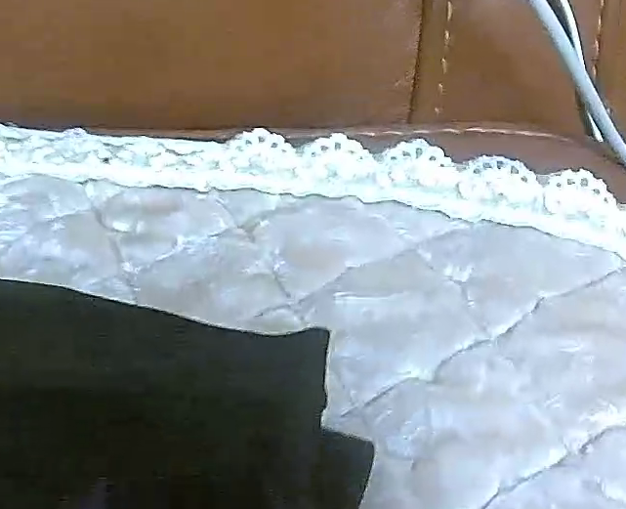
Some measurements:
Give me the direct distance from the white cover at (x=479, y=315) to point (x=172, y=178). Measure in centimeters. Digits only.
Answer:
12.4
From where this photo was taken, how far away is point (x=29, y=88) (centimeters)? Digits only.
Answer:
30.7
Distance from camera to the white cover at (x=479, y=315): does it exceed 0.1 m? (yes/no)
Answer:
Yes.
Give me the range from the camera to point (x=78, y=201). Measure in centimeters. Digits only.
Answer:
26.7
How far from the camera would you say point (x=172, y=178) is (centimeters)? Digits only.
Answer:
26.8
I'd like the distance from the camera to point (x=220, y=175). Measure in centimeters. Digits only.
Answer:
26.4
